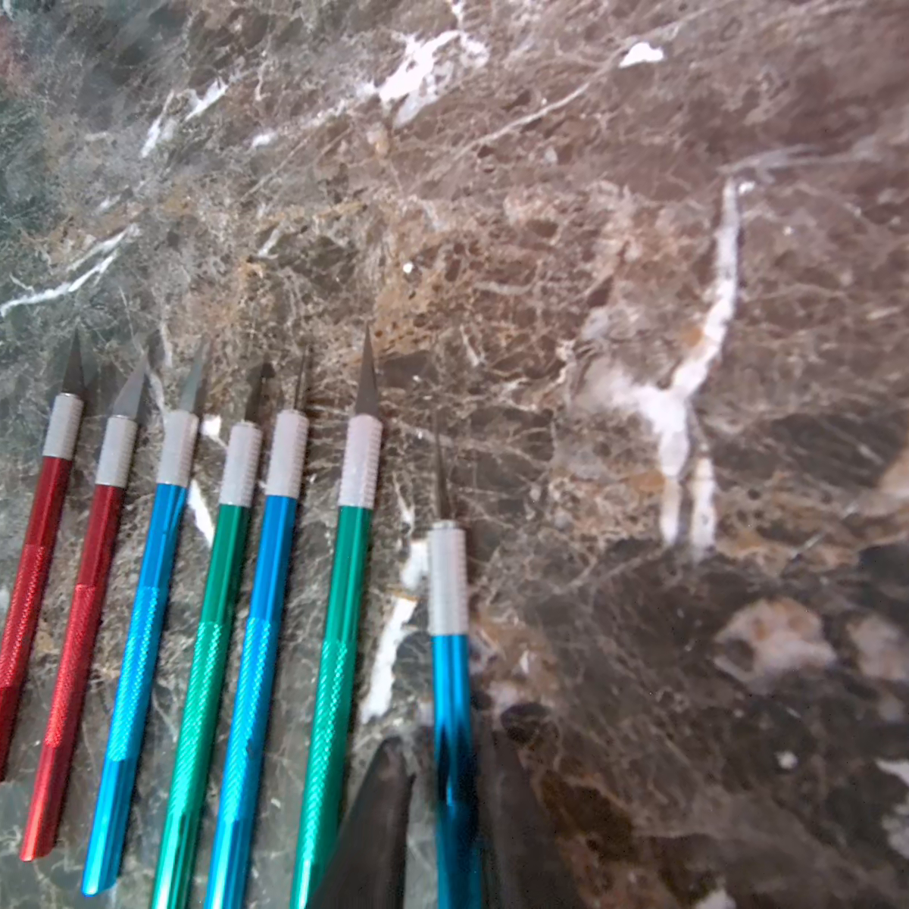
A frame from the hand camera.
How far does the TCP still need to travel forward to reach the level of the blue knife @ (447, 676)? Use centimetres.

1.0

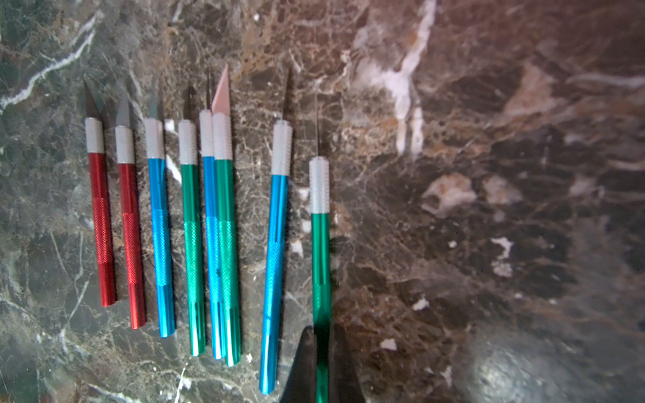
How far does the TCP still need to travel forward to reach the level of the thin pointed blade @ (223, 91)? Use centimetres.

5.9

